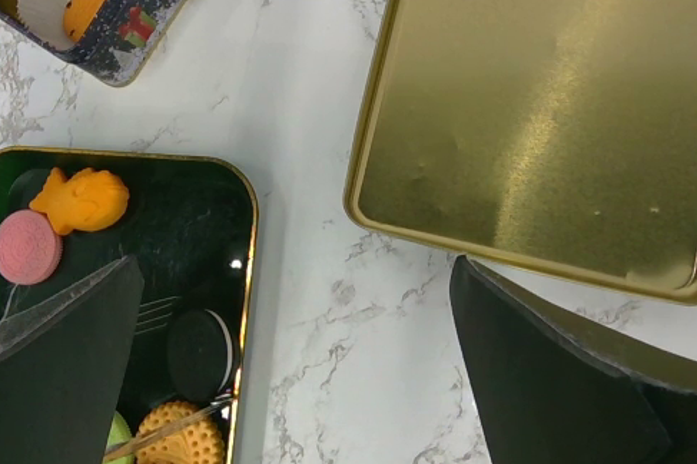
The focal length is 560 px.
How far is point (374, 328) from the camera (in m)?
0.29
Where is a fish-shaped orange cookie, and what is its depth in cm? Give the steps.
Position in the image: (88, 202)
Edge pixels: (79, 172), (79, 229)
Apparent size = 229 - 172 = 57 px
Physical size ≈ 3.3 cm
Depth = focal length · physical size / apparent size = 560 · 3.3 / 57 = 32.4 cm
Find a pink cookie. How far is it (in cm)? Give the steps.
Position in the image: (26, 245)
Edge pixels: (27, 209), (27, 284)
Apparent size = 284 - 209 = 75 px
Physical size ≈ 4.4 cm
Depth = focal length · physical size / apparent size = 560 · 4.4 / 75 = 32.9 cm
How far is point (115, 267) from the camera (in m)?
0.14
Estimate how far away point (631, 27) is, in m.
0.27
